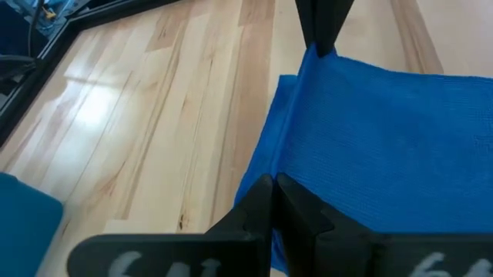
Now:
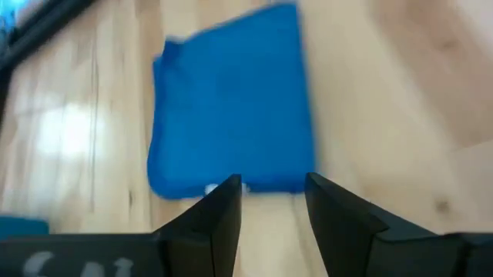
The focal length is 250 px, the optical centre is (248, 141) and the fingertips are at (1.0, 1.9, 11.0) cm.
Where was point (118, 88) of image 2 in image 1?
[197, 89]
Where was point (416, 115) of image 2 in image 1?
out of view
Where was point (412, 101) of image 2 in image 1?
out of view
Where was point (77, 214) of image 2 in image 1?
[104, 211]
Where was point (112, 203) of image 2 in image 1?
[155, 211]
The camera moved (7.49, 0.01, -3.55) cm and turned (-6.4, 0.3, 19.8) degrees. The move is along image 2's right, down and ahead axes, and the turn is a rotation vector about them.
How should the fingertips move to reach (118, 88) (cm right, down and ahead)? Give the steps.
Match in image 1: (197, 89)
Lens distortion: small
With the camera's turn undone = (197, 89) rotated by (6.4, -0.3, -19.8) degrees = (174, 81)
Parallax in x = 174 − 118 = 56 px
Pixels from centre = 174 − 248 = -74 px
Depth = (focal length × move right − pixels from centre × move ahead) ÷ parallax = (250 × 7.49 − (-74) × (-3.55)) ÷ 56 = (1872.5 − 262.7) ÷ 56 = 1609.8 ÷ 56 = 28.7 cm
Right of the camera = (x − centre x) × depth ÷ focal length = (118 − 248) × 28.7 ÷ 250 = -14.9 cm
Down from the camera = (y − centre y) × depth ÷ focal length = (88 − 141) × 28.7 ÷ 250 = -6.1 cm
Offset = (right, down, depth) − fingertips = (-14.9, -6.1, 28.7) − (1.0, 1.9, 11.0) = (-15.9, -8.0, 17.7) cm
If I closed now, would that point be between the fingertips? no
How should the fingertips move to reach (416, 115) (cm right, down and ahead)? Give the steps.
Match in image 1: out of view, so can't triangulate
Depth ≈ 14.0 cm
Right of the camera = (x − centre x) × depth ÷ focal length = (416 − 248) × 14.0 ÷ 250 = 9.4 cm
Down from the camera = (y − centre y) × depth ÷ focal length = (115 − 141) × 14.0 ÷ 250 = -1.5 cm
Offset = (right, down, depth) − fingertips = (9.4, -1.5, 14.0) − (1.0, 1.9, 11.0) = (8.4, -3.4, 3.0) cm
If I closed now, would that point be between the fingertips? no
